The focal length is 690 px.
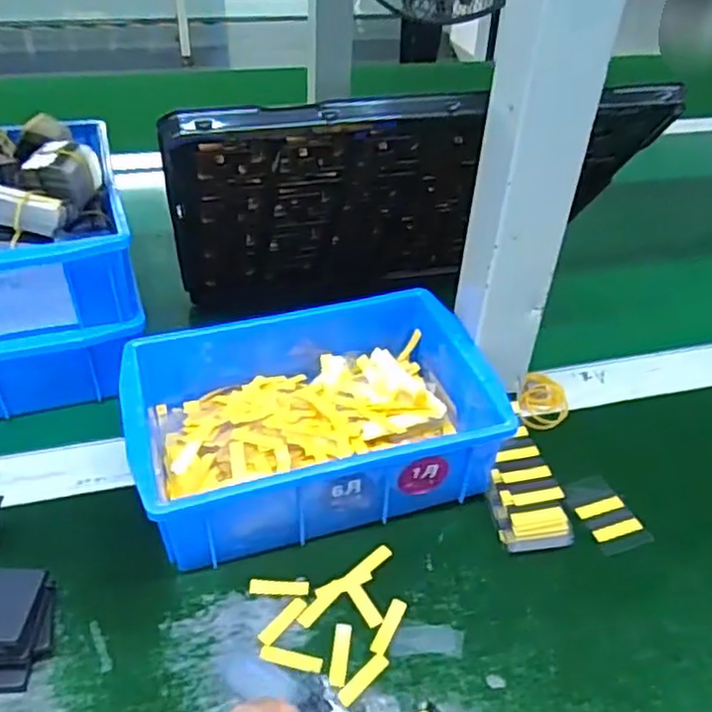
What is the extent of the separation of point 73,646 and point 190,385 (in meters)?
0.173

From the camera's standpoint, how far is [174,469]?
1.277 feet

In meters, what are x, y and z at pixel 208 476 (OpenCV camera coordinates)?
(-0.082, 0.067, 0.382)

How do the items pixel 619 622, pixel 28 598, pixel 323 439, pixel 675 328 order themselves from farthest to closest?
pixel 675 328
pixel 323 439
pixel 619 622
pixel 28 598

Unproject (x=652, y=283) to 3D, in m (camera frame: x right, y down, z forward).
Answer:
(0.970, -0.239, 2.253)

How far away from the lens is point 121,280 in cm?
41.4

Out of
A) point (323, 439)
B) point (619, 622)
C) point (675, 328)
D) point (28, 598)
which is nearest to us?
point (28, 598)

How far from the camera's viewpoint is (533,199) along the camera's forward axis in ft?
1.167

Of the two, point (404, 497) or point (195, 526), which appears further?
point (404, 497)

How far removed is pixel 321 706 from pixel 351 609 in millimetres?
82

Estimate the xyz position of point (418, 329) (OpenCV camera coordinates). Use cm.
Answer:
(4.3, -1.8, 46.5)

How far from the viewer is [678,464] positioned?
44.3cm

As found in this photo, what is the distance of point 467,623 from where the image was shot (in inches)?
13.64

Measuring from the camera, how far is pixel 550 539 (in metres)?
0.380

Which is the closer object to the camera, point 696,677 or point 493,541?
point 696,677

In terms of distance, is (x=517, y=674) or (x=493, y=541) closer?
(x=517, y=674)

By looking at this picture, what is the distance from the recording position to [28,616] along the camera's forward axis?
1.019 ft

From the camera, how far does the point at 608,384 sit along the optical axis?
19.67 inches

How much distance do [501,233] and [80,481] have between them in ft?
0.917

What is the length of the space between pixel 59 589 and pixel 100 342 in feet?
0.500

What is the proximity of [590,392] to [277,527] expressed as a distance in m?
0.258

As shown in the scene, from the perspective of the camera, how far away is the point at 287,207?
43.7 centimetres

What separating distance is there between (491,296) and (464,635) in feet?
0.594
